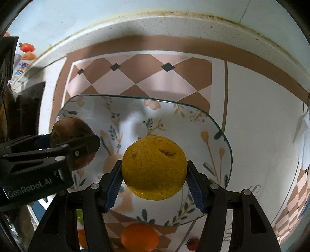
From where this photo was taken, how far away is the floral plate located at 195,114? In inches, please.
The camera is 4.7 in from the floral plate located at 195,114.
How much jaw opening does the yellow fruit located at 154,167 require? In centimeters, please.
Something like 5.1 cm.
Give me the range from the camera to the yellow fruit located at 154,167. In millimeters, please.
Its depth is about 80 mm.
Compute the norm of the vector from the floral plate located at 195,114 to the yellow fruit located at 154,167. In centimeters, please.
roughly 7.1 cm
